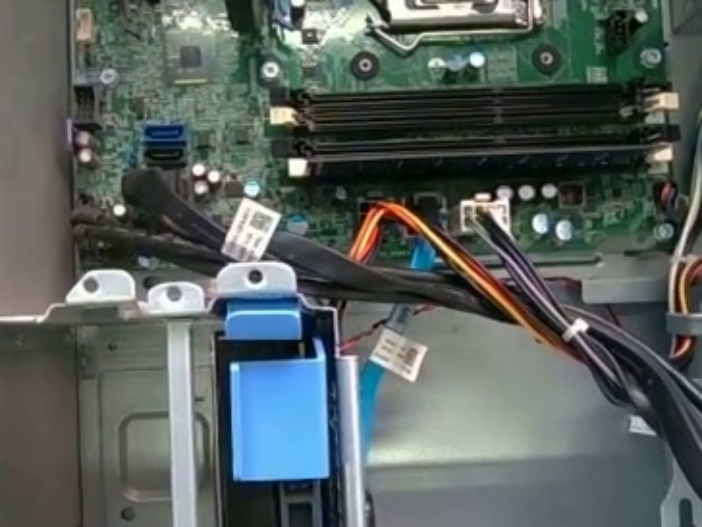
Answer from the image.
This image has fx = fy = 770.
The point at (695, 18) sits 327 mm from the camera.
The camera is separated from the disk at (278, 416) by 165 mm.
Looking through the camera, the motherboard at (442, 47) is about 319 mm away.
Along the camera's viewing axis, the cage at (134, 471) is 307 mm out.
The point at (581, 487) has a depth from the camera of 328 mm.
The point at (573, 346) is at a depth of 258 mm.
